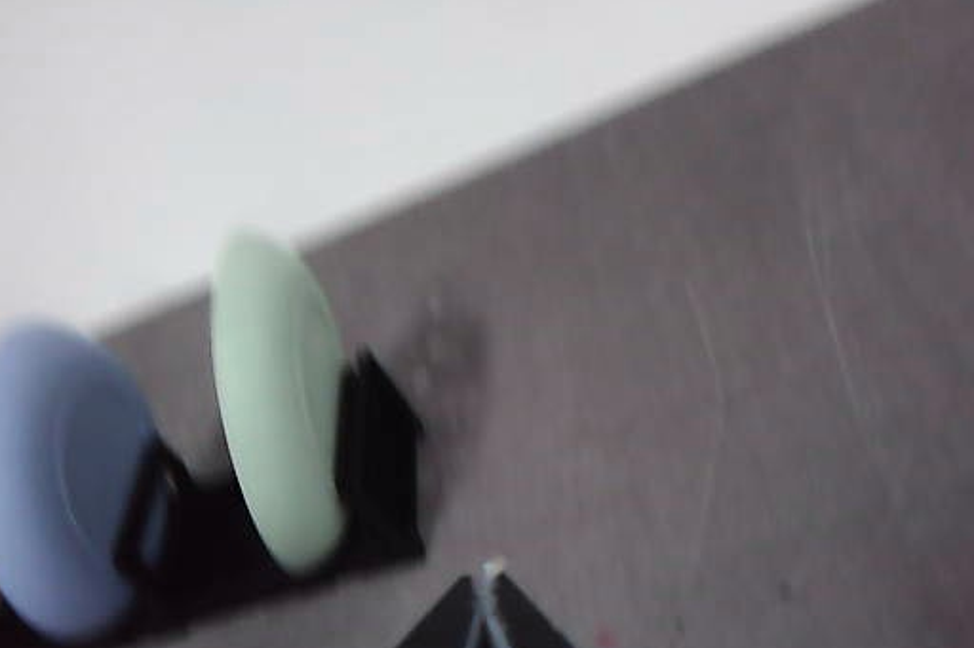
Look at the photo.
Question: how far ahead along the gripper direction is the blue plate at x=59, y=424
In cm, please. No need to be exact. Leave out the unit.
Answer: 33

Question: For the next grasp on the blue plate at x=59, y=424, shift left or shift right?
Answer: left

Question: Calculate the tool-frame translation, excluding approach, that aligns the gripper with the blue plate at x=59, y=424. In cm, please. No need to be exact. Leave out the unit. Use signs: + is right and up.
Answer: [-23, -10]

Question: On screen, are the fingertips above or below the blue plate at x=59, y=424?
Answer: below

